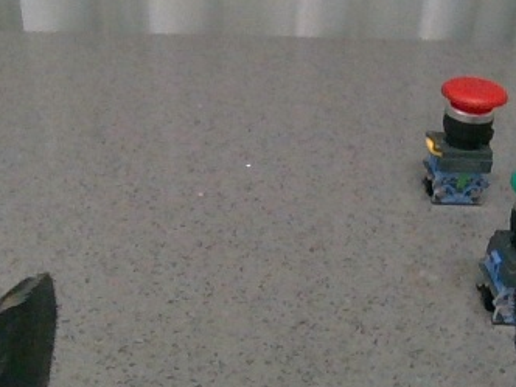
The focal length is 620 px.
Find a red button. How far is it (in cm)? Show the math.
Position in the image: (474, 95)
Endpoints: (443, 95), (507, 95)
Span in pixels = 507 - 443 = 64 px
True span ≈ 3.7 cm
Depth = focal length × true span / span in pixels = 620 × 3.7 / 64 = 35.8 cm
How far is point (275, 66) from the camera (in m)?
0.621
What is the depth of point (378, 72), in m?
0.608
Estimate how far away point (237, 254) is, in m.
0.351
